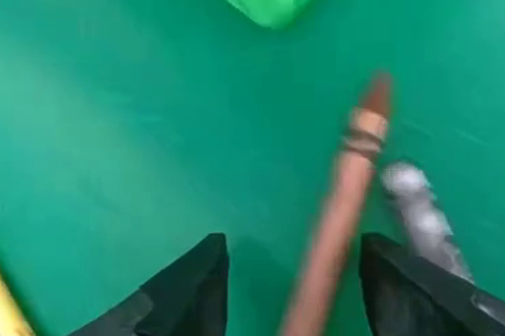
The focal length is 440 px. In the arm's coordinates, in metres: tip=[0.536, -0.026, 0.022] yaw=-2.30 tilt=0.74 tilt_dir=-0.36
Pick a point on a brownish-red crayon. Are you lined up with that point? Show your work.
Brownish-red crayon: pixel (301, 329)
Going straight down, the gripper lands at: (300, 260)
Gap right in the picture ≈ 0.000 m
Gap up in the picture ≈ -0.018 m
Picture right, in the arm's axes = (cos(yaw), sin(yaw)) = (cos(-2.30), sin(-2.30)) = (-0.666, -0.746)
Picture up, in the arm's axes = (-sin(yaw), cos(yaw)) = (0.746, -0.666)
Move = gap right * picture right + gap up * picture up = 0.000 * (-0.666, -0.746) + (-0.018) * (0.746, -0.666) = (-0.013, 0.012) m
New position = tip + move = (0.536, -0.026) + (-0.013, 0.012) = (0.523, -0.014) m
Length of the move = sqrt((-0.013)^2 + 0.012^2) = 0.018 m
Lined up (within 0.02 m)? 0.018 < 0.02, so yes
